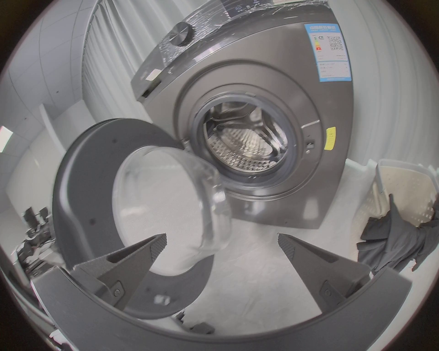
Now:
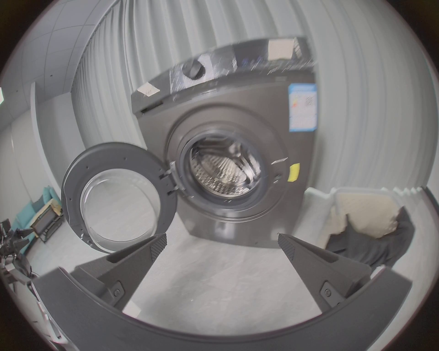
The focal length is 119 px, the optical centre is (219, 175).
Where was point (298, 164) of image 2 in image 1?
[333, 129]
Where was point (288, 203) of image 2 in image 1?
[323, 177]
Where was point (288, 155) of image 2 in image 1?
[320, 117]
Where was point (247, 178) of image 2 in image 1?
[273, 150]
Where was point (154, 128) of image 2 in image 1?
[161, 109]
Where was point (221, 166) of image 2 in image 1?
[244, 139]
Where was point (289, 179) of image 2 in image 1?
[325, 147]
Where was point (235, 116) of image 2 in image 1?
[245, 72]
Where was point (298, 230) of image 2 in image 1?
[333, 210]
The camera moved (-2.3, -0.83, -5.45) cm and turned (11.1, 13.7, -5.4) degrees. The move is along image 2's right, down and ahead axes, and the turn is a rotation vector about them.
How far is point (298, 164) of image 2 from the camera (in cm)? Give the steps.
Same point in image 1: (333, 129)
Lens distortion: too large to triangulate
Depth by eye ≈ 30.1 cm
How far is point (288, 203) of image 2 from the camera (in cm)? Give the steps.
Same point in image 1: (323, 177)
Lens distortion: too large to triangulate
Depth by eye ≈ 37.4 cm
